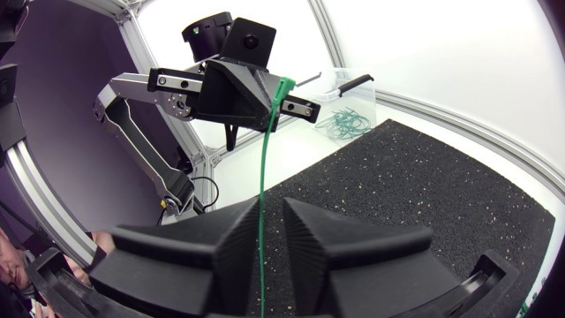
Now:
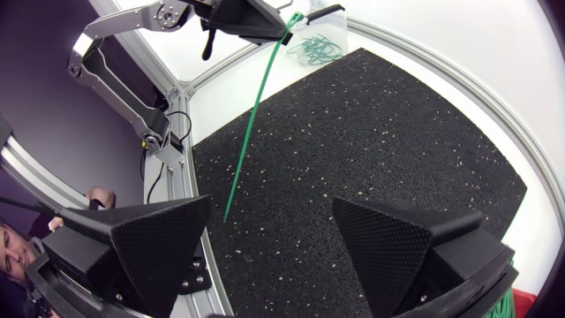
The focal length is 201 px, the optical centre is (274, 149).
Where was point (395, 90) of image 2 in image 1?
[426, 158]
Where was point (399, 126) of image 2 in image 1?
[433, 195]
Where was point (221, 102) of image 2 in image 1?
[248, 174]
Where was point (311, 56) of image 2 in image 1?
[340, 130]
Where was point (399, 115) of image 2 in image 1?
[432, 183]
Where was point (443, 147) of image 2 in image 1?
[477, 207]
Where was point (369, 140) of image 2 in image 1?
[405, 212]
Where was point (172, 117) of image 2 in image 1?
[197, 182]
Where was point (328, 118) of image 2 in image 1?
[362, 193]
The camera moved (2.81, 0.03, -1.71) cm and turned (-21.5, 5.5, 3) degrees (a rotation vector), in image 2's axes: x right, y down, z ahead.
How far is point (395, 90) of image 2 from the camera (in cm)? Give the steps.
Match in image 1: (426, 158)
Lens distortion: too large to triangulate
Depth by eye: about 38.5 cm
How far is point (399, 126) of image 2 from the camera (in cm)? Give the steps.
Match in image 1: (433, 195)
Lens distortion: too large to triangulate
Depth by eye: about 33.7 cm
